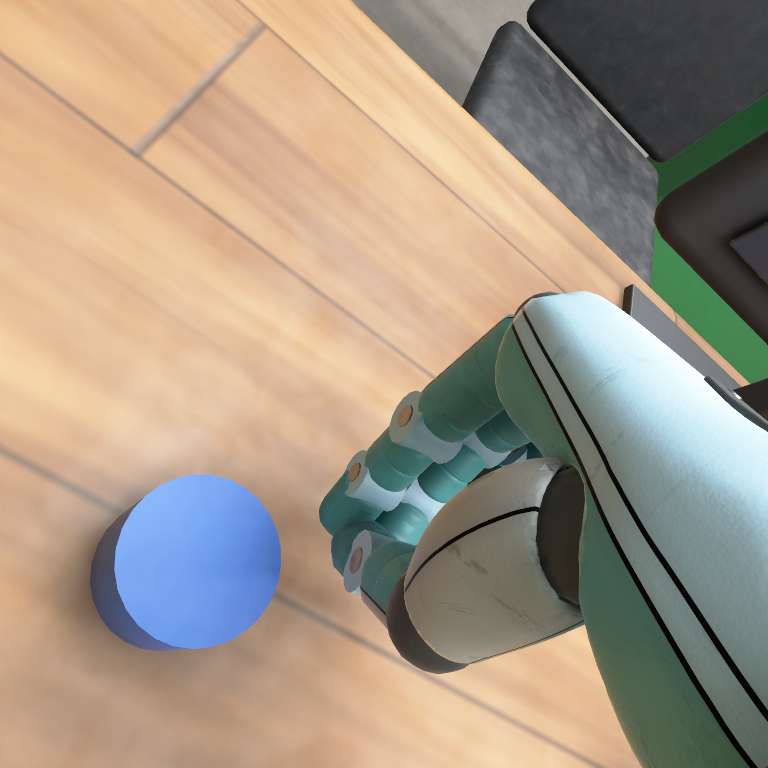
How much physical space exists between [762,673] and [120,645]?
6.53 inches

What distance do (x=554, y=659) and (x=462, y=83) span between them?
2149mm

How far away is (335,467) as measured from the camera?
0.237m

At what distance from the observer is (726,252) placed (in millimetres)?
322

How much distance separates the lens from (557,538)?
93mm

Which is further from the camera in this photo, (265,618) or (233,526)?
(265,618)

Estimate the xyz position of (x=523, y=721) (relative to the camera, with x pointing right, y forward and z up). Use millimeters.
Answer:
(56, 245, -136)

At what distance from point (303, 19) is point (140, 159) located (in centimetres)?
14.7

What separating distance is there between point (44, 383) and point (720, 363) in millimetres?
458

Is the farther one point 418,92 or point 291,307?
point 418,92

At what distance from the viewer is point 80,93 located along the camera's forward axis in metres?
0.230

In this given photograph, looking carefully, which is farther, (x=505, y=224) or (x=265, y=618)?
(x=505, y=224)

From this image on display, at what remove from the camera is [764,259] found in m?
0.311

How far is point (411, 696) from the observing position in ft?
0.725

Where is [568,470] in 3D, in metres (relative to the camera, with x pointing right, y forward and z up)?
(0.031, 0.101, -0.014)

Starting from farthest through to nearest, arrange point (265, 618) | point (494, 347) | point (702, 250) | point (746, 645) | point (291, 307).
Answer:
point (702, 250) → point (291, 307) → point (265, 618) → point (494, 347) → point (746, 645)

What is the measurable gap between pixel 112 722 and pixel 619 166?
4.459ft

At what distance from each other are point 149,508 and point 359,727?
108 mm

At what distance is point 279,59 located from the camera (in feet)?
0.988

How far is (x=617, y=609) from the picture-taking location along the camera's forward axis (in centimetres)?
7.7

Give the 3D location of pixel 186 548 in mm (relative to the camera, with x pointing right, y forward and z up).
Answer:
(-53, 165, -44)

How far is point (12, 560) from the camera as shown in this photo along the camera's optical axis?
0.167 metres

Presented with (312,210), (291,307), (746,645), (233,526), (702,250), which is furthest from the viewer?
(702,250)
